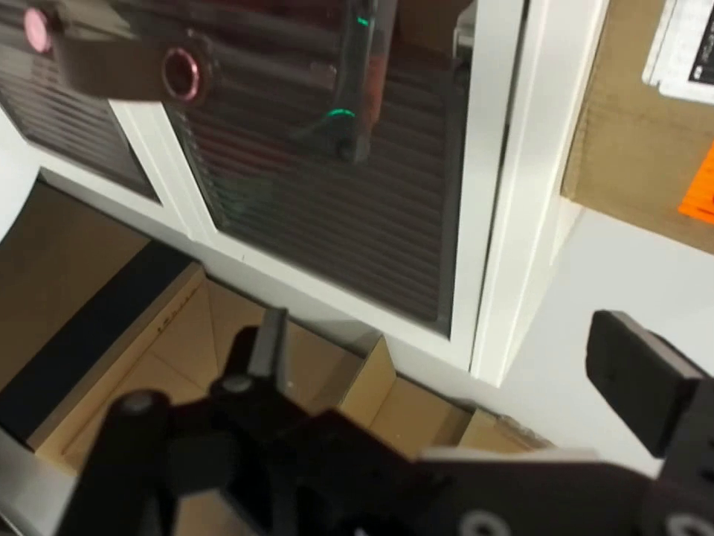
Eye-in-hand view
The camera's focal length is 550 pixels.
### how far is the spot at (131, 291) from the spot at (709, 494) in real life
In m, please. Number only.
1.354

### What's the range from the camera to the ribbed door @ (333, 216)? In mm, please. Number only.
356

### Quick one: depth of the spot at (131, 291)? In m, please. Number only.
1.297

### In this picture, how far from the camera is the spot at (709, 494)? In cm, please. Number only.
8.2

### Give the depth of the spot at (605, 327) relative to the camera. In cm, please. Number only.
15.6

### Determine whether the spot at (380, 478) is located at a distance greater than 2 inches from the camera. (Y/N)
Y

